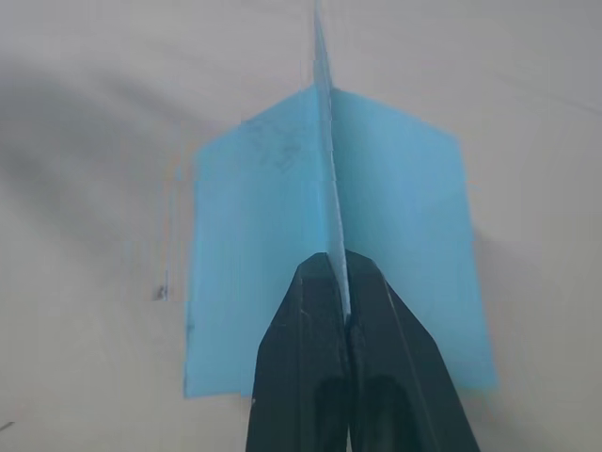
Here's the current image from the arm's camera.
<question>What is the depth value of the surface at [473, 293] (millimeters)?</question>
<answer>I'd say 111 mm.</answer>
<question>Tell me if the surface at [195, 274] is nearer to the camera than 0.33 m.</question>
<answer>yes</answer>
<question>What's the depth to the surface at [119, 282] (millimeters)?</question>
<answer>145 mm, roughly.</answer>
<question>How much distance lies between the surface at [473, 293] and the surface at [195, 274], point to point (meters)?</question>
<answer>0.094 m or so.</answer>
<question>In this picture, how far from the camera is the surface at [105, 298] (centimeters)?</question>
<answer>Its depth is about 14.2 cm.</answer>
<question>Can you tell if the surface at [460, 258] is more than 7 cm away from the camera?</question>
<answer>yes</answer>
